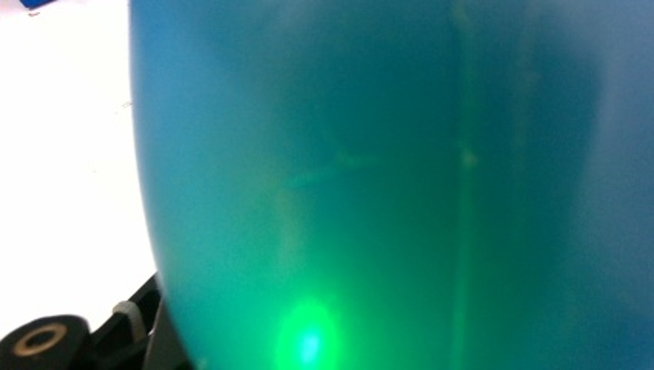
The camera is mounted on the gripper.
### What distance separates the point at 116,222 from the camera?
Roughly 20.2 centimetres

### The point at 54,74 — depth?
Roughly 27.8 centimetres

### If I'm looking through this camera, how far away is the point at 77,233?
Roughly 19.9 centimetres

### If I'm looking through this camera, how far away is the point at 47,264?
Roughly 19.0 centimetres

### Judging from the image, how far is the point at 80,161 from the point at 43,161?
Roughly 2.7 centimetres

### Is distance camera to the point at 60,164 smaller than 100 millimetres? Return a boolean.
False

